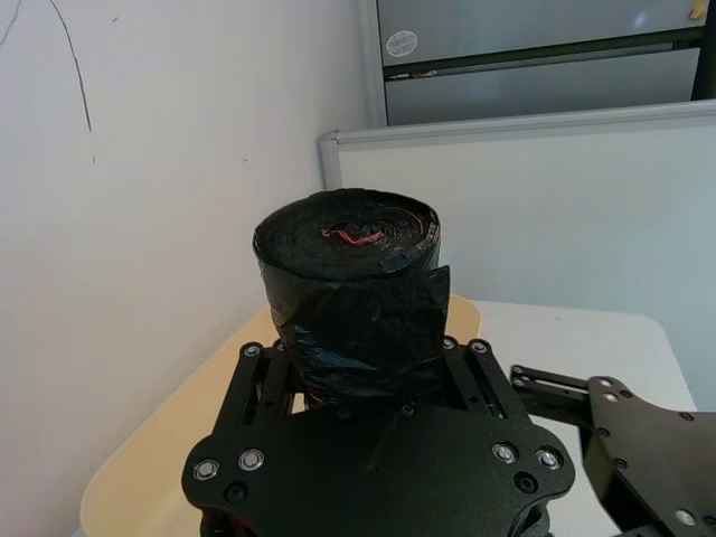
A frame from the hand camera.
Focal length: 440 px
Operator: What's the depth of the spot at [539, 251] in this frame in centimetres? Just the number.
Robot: 73.3
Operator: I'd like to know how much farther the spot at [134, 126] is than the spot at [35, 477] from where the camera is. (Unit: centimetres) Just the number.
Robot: 6.7
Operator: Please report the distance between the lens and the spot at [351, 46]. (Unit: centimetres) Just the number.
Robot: 83.8
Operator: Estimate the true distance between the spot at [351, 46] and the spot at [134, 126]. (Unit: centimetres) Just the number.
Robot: 55.9
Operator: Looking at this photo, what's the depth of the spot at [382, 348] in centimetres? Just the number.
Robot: 12.3
